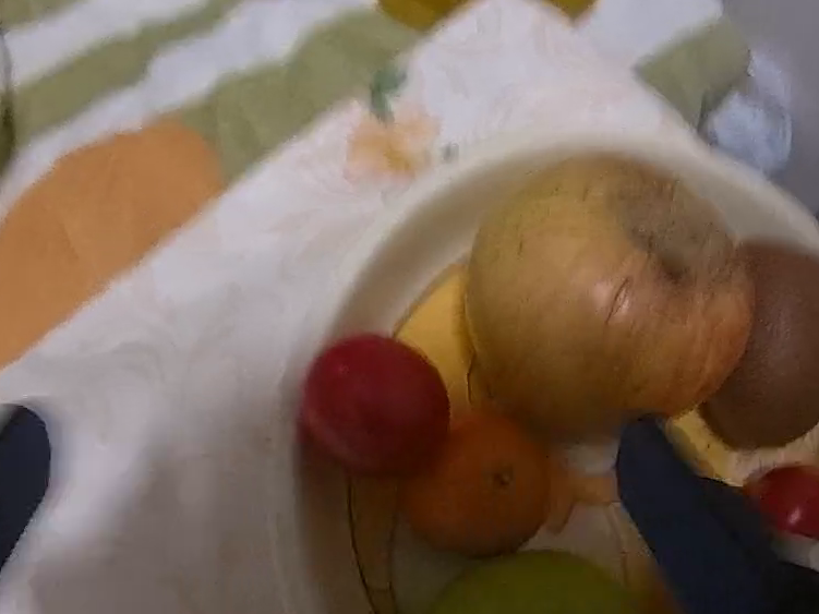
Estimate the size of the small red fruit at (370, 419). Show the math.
Actual size ~ 2.8 cm
Opposite edges: (346, 468), (407, 346)
Size in the image = sqrt((407 - 346)**2 + (468 - 346)**2) = 136 px
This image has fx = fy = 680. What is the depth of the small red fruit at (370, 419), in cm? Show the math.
Depth = focal length * actual size / size in the image = 680 * 2.8 / 136 = 14.0 cm
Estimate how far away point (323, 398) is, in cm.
13.1
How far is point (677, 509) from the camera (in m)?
0.08
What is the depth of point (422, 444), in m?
0.13
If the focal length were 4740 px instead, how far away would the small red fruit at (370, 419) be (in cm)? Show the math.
Depth = focal length * actual size / size in the image = 4740 * 2.8 / 136 = 97.6 cm
